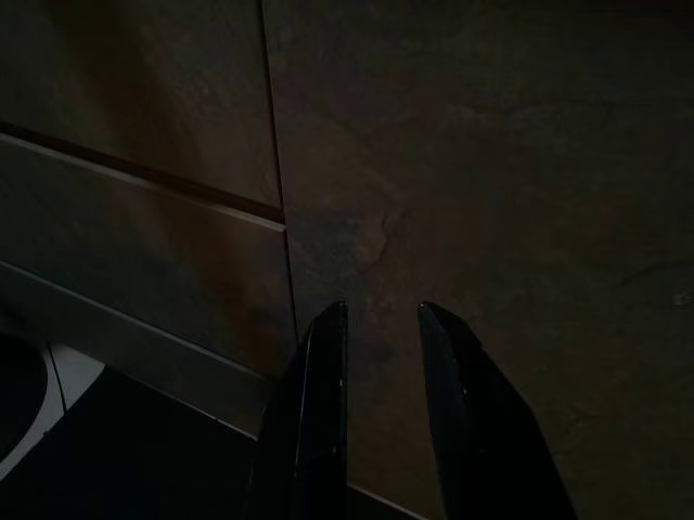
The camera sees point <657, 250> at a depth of 18.8 centimeters.
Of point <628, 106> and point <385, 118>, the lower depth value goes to point <628, 106>.
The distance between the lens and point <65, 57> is 26.4 centimeters.
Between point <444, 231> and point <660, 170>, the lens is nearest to point <660, 170>.
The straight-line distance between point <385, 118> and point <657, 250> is 13.3 centimeters.
